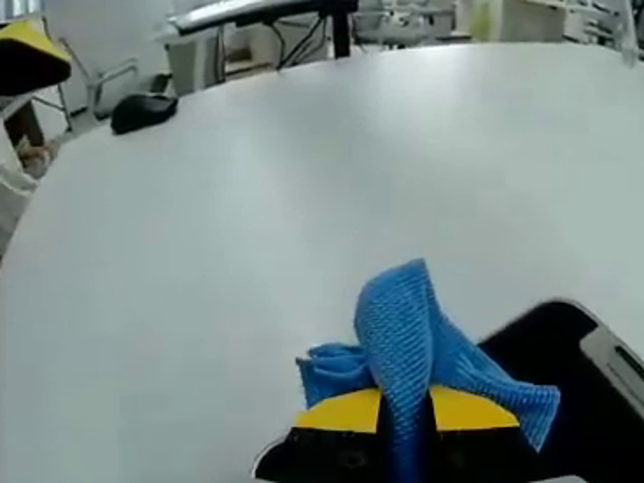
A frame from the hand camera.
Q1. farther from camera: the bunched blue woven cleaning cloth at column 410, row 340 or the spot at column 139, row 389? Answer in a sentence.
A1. Comparing how far the bunched blue woven cleaning cloth at column 410, row 340 and the spot at column 139, row 389 are from the camera, the farther is the spot at column 139, row 389.

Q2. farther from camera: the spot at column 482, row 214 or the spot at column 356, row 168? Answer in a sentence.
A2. Comparing how far the spot at column 482, row 214 and the spot at column 356, row 168 are from the camera, the farther is the spot at column 356, row 168.

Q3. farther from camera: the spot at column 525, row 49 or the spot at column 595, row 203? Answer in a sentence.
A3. Comparing how far the spot at column 525, row 49 and the spot at column 595, row 203 are from the camera, the farther is the spot at column 525, row 49.

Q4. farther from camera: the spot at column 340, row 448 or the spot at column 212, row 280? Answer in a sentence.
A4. Comparing how far the spot at column 340, row 448 and the spot at column 212, row 280 are from the camera, the farther is the spot at column 212, row 280.

